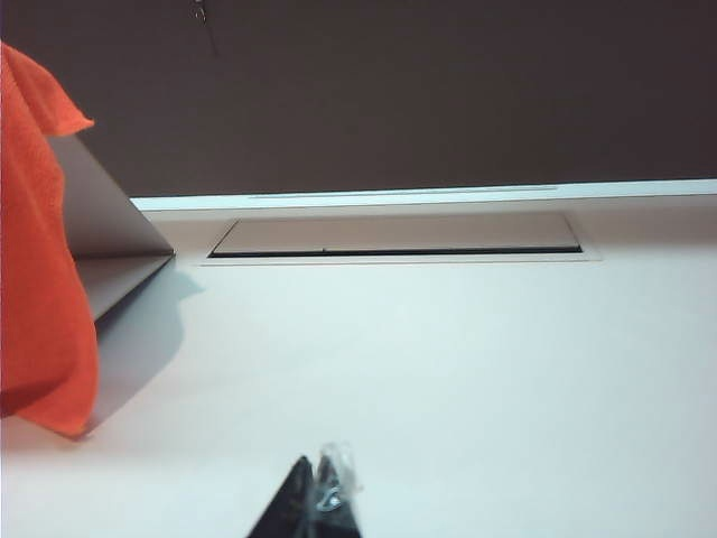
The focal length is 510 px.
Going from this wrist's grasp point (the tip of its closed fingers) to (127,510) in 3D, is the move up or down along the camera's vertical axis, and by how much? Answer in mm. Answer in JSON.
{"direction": "down", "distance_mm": 91}

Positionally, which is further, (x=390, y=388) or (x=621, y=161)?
(x=621, y=161)

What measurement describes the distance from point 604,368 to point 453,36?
0.35 meters

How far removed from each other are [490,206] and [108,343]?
416 millimetres

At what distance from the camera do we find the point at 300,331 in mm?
404

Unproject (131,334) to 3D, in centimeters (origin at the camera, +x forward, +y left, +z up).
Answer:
(41.7, 19.0, -5.5)

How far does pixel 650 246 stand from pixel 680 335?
0.14 meters

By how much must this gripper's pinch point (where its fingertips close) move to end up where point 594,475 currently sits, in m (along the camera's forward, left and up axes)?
(0.175, -0.130, -0.073)

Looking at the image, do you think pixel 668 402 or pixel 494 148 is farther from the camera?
pixel 494 148

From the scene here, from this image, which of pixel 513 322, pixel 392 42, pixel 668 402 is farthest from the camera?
pixel 392 42

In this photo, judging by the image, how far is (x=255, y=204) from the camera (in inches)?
25.14

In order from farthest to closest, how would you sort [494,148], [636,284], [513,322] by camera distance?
[494,148] > [636,284] > [513,322]

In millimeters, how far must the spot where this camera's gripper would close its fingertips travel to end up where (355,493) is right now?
193

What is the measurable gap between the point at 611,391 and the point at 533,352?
56 millimetres

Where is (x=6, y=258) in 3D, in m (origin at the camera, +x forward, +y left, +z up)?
(0.318, 0.223, 0.006)

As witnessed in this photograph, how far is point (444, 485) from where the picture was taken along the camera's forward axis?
271 mm

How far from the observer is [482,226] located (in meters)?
0.55

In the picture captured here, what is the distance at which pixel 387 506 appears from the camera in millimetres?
262

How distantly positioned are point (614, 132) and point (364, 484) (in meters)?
0.47

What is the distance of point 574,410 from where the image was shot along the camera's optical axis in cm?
31.2

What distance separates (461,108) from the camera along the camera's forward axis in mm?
553

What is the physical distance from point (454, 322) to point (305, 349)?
118 mm

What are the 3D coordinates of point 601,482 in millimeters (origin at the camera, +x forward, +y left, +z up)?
(267, -123, -112)

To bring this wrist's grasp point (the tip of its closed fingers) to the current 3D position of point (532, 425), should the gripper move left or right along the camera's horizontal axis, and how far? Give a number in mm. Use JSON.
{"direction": "right", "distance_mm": 108}

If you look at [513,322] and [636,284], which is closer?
[513,322]

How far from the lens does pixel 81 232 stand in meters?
0.49

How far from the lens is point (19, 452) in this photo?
12.20 inches
